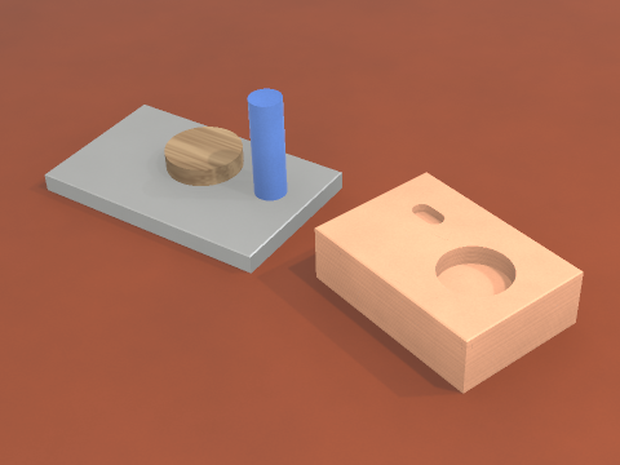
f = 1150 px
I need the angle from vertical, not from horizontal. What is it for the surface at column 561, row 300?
0 deg
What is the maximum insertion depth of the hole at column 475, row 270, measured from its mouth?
0.008 m
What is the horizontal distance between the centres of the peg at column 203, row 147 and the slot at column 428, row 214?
0.107 m
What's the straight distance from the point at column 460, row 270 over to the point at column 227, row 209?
0.101 m
